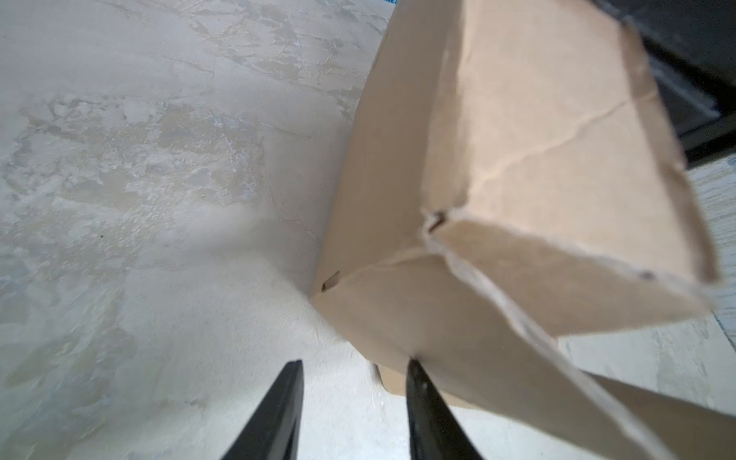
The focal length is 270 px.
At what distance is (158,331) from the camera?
15.1 cm

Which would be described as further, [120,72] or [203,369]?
[120,72]

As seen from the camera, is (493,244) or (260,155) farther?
(260,155)

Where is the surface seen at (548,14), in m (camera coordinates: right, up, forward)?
(0.043, 0.048, 0.066)

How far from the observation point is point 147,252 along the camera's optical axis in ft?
0.53

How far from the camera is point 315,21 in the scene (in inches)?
12.05

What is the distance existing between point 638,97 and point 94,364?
233 millimetres

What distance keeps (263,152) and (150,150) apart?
7.6 cm

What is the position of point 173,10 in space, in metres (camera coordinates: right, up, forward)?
(-0.174, 0.184, 0.227)

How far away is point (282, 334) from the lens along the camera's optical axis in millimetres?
179

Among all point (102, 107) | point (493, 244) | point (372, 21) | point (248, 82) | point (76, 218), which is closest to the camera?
point (493, 244)

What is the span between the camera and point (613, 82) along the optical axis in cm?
6.3

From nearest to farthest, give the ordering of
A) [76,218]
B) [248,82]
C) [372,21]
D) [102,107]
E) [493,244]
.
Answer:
[493,244] < [76,218] < [102,107] < [248,82] < [372,21]

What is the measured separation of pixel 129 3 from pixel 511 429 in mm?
456

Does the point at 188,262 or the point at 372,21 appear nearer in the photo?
the point at 188,262

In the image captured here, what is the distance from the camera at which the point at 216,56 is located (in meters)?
0.23

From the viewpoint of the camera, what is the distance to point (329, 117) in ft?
0.86

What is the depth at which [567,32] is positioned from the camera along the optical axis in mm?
65

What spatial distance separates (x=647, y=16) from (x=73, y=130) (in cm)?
27.6

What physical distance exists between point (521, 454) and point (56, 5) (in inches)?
18.98

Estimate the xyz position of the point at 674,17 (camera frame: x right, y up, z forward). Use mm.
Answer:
(72, 47, 67)

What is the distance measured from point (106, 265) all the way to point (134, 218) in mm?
30

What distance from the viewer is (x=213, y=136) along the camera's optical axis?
0.669 feet
